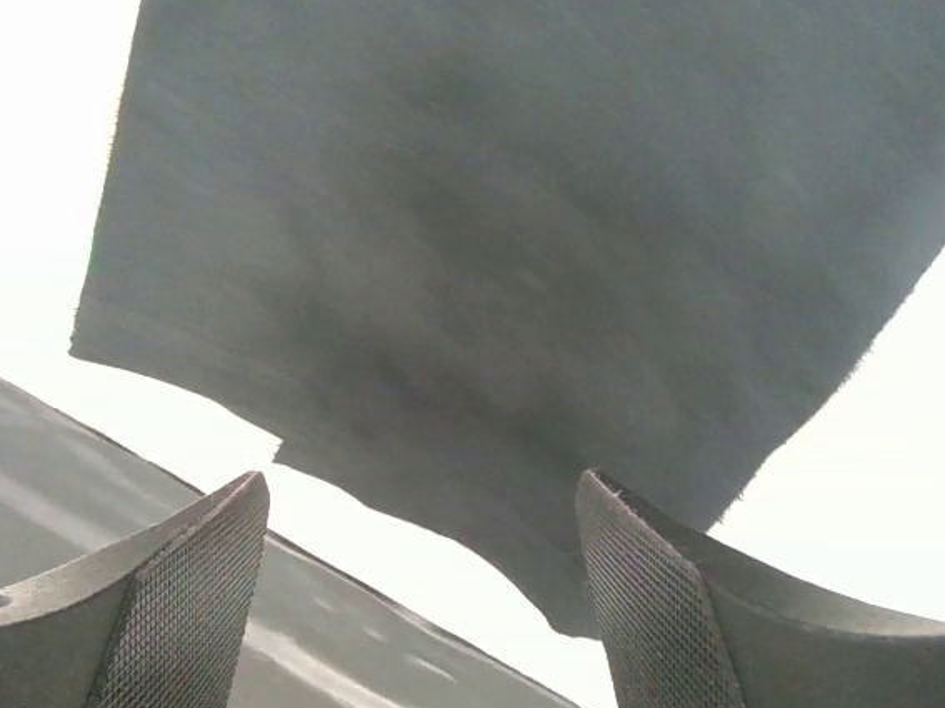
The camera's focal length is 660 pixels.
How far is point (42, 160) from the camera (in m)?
0.223
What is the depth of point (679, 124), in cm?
16.6
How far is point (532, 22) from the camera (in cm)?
16.8
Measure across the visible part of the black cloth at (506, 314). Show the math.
Actual size ≈ 26.0 cm
Opposite edges: (77, 314), (889, 314)
Size in pixels = 889 - 77 = 812 px
